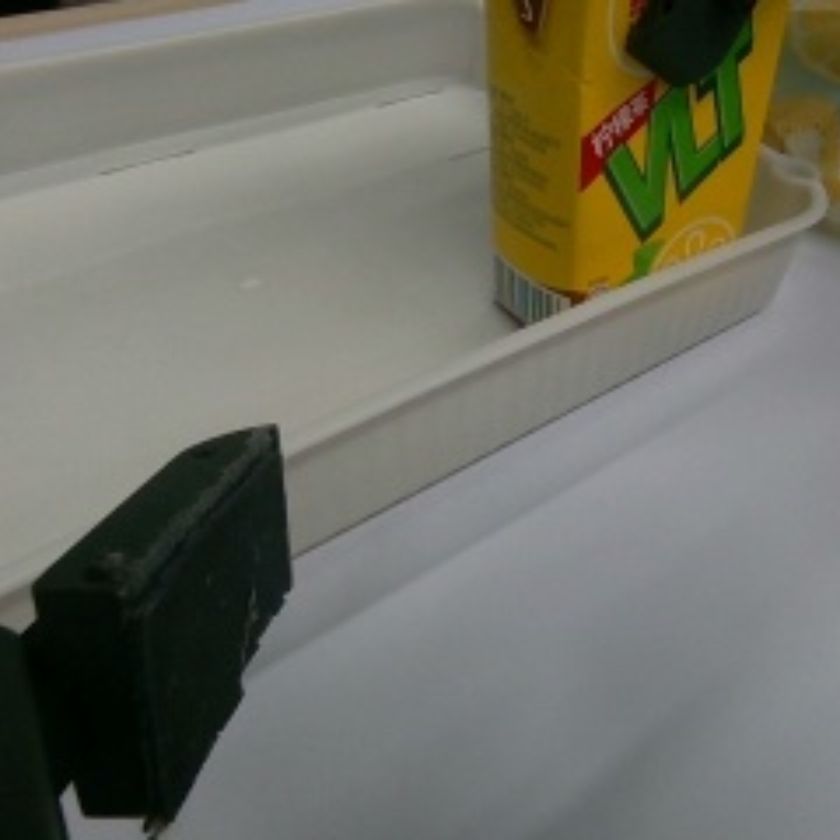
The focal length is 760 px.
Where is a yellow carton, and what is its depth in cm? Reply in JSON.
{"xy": [624, 152], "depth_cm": 18.8}
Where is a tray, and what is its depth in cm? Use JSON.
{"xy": [134, 253], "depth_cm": 24.7}
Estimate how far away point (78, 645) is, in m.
0.064
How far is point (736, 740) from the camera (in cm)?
15.8
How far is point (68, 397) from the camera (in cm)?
20.5
